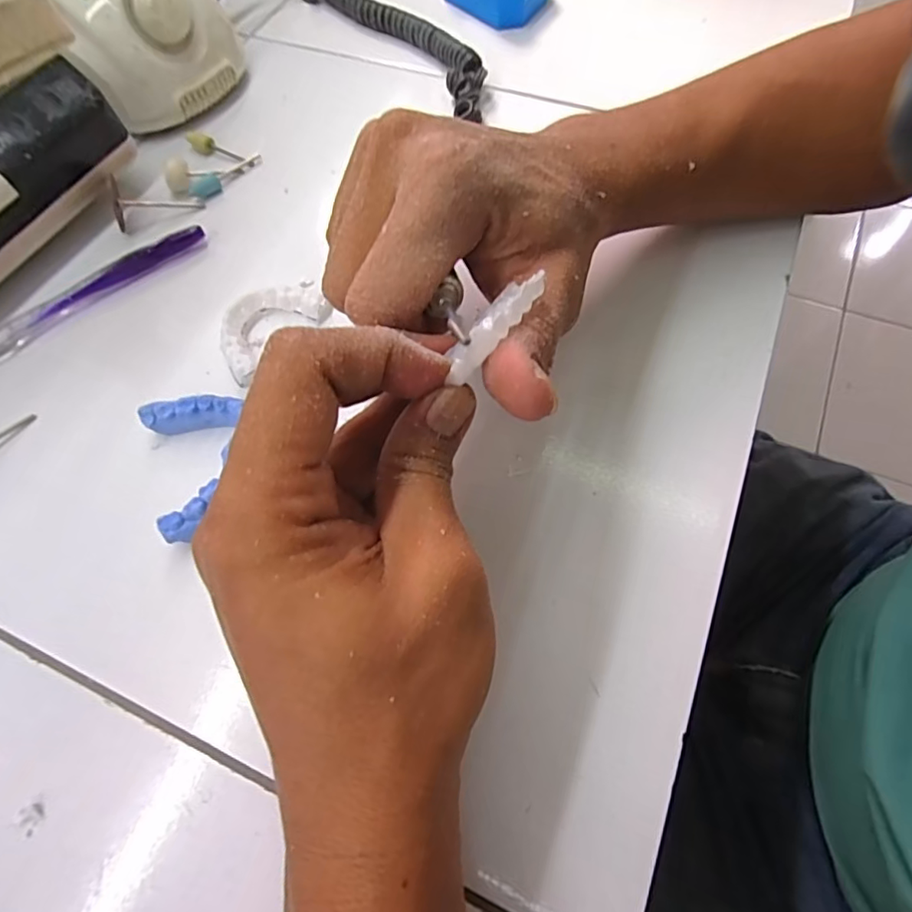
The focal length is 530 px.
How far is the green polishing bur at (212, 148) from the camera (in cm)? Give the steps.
Opposite edges: (186, 134), (243, 161)
True size ≈ 3.9 cm
Size in pixels = √((243 - 186)² + (161 - 134)²) = 63 px
Depth = focal length · true size / size in pixels = 530 · 3.9 / 63 = 32.8 cm
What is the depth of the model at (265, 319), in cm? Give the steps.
Opposite edges: (224, 358), (315, 283)
True size ≈ 6.0 cm
Size in pixels = √((315 - 224)² + (358 - 283)²) = 118 px
Depth = focal length · true size / size in pixels = 530 · 6.0 / 118 = 26.9 cm
